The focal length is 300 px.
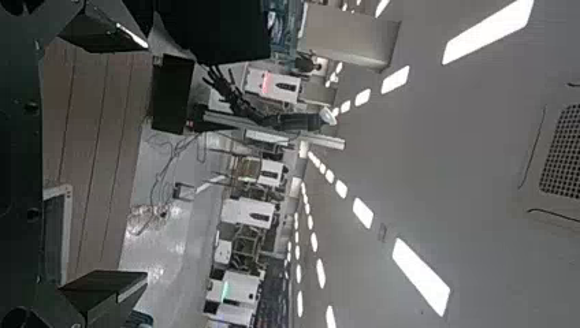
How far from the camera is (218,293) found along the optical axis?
603.2 centimetres

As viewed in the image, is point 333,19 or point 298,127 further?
point 333,19

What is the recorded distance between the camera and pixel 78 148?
534mm

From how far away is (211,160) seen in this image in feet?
14.805

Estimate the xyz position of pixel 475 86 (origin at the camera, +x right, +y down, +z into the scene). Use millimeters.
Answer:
(1734, -766, 2787)

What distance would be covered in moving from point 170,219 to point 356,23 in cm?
435.8

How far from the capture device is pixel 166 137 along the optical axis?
2.855 m

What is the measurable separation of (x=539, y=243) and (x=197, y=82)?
257.9 centimetres

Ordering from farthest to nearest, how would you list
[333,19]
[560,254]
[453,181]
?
[333,19] > [453,181] > [560,254]

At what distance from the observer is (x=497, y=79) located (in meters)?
2.487

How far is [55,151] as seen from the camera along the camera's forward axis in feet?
1.560

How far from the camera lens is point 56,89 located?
0.454 m

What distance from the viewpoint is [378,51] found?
5.190 meters

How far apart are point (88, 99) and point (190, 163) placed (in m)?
3.216

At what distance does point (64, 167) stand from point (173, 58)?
1915 mm

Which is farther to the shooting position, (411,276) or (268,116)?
(411,276)

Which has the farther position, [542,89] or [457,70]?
[457,70]

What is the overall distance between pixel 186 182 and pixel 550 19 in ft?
12.024

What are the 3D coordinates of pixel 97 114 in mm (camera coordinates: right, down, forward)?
(-374, -103, 568)

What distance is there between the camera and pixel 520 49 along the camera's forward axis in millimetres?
2307

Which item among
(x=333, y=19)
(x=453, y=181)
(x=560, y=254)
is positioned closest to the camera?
(x=560, y=254)

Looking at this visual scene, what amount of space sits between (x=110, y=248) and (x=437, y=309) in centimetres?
276.1

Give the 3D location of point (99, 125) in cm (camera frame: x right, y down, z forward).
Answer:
(-38.0, -8.4, 58.1)
